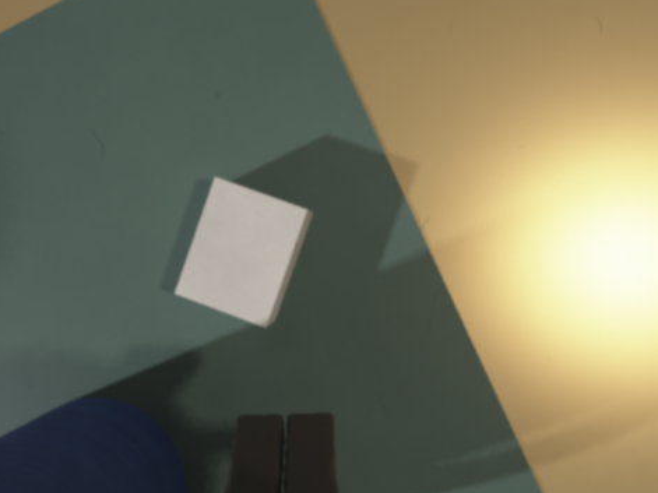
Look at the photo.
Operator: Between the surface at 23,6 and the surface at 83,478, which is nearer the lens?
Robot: surface at 83,478
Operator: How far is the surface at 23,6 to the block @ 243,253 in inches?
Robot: 5.7
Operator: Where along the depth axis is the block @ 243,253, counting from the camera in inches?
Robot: 8.4
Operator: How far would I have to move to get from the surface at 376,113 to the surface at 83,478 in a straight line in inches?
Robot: 6.6
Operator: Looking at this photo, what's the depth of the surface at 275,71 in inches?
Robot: 9.1
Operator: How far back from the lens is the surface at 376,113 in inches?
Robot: 9.0
